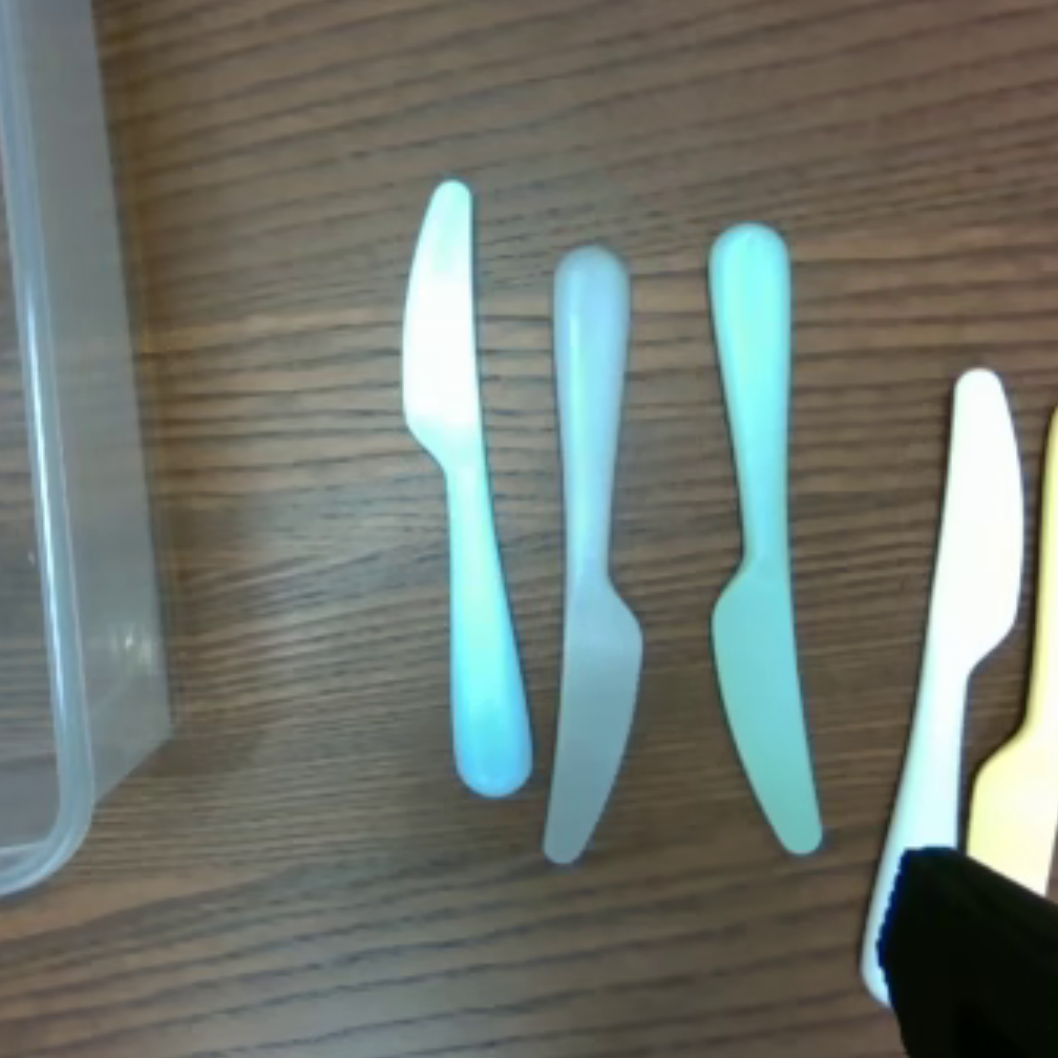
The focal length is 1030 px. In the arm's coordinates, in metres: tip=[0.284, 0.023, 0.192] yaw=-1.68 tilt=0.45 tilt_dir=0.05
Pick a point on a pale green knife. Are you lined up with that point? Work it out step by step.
Pale green knife: pixel (747, 262)
Where the gripper would land: (439, 660)
Offset right in the picture ≈ 0.086 m
Offset up in the picture ≈ 0.114 m
Picture right, in the arm's axes = (cos(yaw), sin(yaw)) = (cos(-1.68), sin(-1.68)) = (-0.109, -0.994)
Picture up, in the arm's axes = (-sin(yaw), cos(yaw)) = (0.994, -0.109)
Move = offset right * picture right + offset up * picture up = 0.086 * (-0.109, -0.994) + 0.114 * (0.994, -0.109) = (0.104, -0.098) m
Goal = tip + move = (0.284, 0.023) + (0.104, -0.098) = (0.388, -0.075) m
Length of the move = sqrt(0.104^2 + (-0.098)^2) = 0.143 m
Lined up (within 0.02 m)? 0.143 >= 0.02, so no
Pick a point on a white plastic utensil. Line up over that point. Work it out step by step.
White plastic utensil: pixel (593, 284)
Where the gripper would land: (439, 660)
Offset right in the picture ≈ 0.043 m
Offset up in the picture ≈ 0.108 m
Picture right, in the arm's axes = (cos(yaw), sin(yaw)) = (cos(-1.68), sin(-1.68)) = (-0.109, -0.994)
Picture up, in the arm's axes = (-sin(yaw), cos(yaw)) = (0.994, -0.109)
Move = offset right * picture right + offset up * picture up = 0.043 * (-0.109, -0.994) + 0.108 * (0.994, -0.109) = (0.103, -0.055) m
Goal = tip + move = (0.284, 0.023) + (0.103, -0.055) = (0.387, -0.032) m
Length of the move = sqrt(0.103^2 + (-0.055)^2) = 0.117 m
Already lined up (within 0.02 m)? 0.117 >= 0.02, so no
